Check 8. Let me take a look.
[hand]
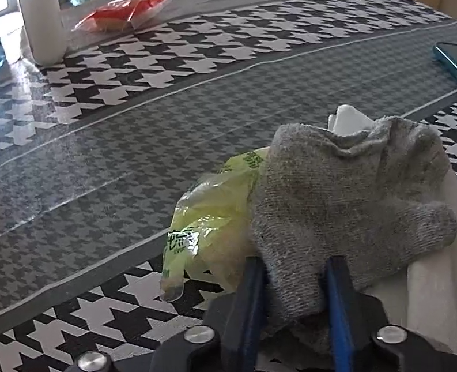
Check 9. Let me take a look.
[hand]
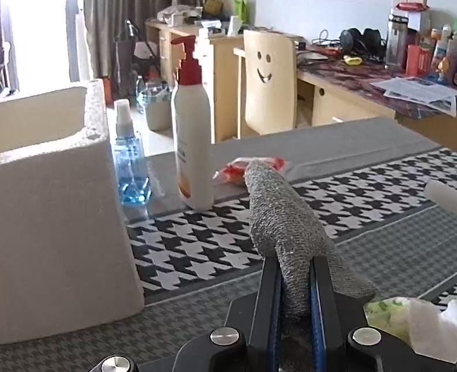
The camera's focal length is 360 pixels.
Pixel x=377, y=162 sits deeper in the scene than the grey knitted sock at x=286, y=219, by 39 cm.
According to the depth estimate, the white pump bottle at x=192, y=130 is 36 cm from the camera.
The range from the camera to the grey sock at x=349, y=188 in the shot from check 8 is 13 cm.
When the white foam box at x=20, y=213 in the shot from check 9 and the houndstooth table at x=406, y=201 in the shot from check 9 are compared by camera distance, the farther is the houndstooth table.
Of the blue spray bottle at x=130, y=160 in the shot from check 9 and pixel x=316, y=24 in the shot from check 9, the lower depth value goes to the blue spray bottle at x=130, y=160 in the shot from check 9.
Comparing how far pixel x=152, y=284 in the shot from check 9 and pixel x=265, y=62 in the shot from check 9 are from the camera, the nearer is pixel x=152, y=284 in the shot from check 9.
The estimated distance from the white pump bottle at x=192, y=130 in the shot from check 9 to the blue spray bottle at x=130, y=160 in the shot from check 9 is 9 cm.
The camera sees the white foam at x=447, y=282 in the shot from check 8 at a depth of 11 cm.
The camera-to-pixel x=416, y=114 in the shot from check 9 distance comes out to 73 cm.
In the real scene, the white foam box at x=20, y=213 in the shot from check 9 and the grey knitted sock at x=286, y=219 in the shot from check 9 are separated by 17 cm, point to point.
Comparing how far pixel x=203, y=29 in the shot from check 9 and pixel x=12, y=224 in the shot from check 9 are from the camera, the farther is pixel x=203, y=29 in the shot from check 9.
